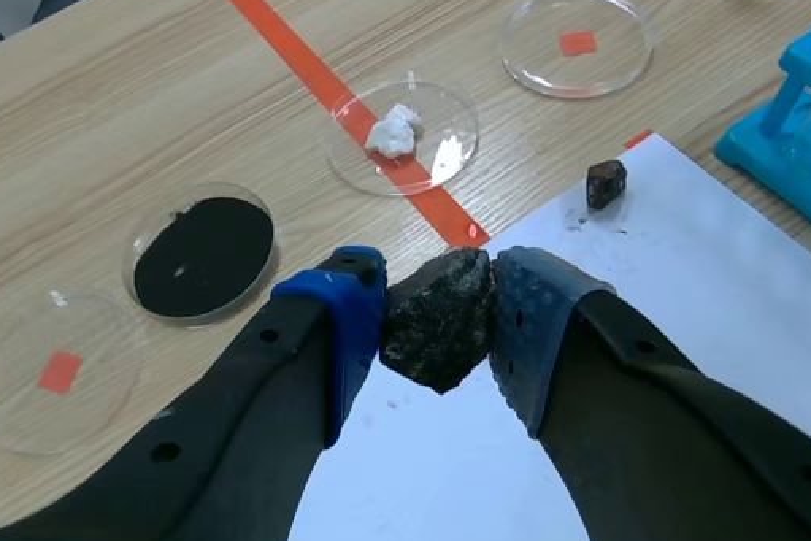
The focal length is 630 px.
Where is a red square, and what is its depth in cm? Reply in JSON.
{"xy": [64, 365], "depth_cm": 32.6}
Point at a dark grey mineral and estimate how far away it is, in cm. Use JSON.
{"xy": [437, 333], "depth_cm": 13.8}
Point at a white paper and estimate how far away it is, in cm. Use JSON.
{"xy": [437, 524], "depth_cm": 26.0}
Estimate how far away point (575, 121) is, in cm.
35.7
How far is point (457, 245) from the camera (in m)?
0.331
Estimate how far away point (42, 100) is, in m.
0.436
